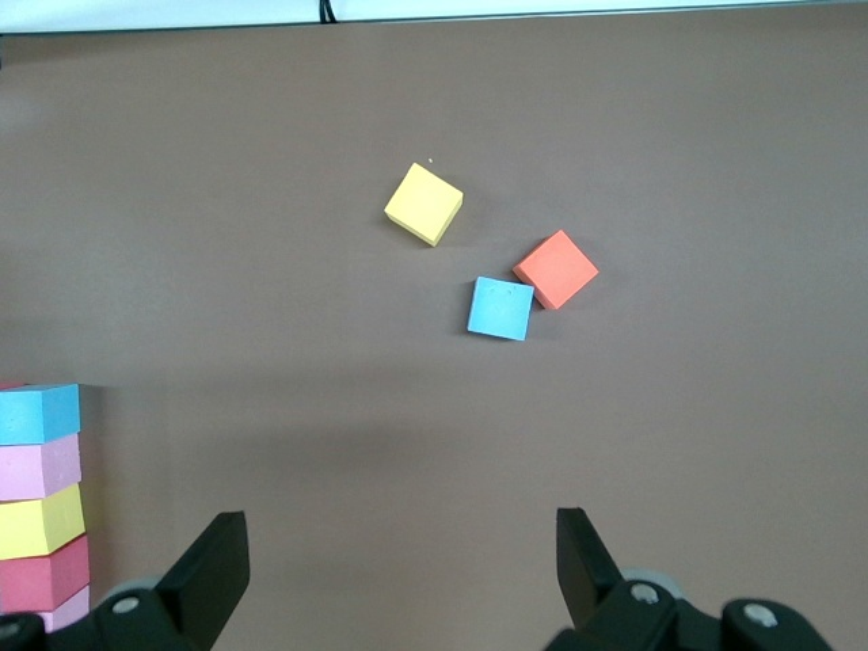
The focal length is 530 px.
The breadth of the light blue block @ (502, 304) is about 0.060 m.
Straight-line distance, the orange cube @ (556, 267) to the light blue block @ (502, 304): 0.069 m.
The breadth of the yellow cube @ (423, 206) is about 0.064 m.
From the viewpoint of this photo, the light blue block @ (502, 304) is 0.558 m away.
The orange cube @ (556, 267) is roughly 0.062 m across.
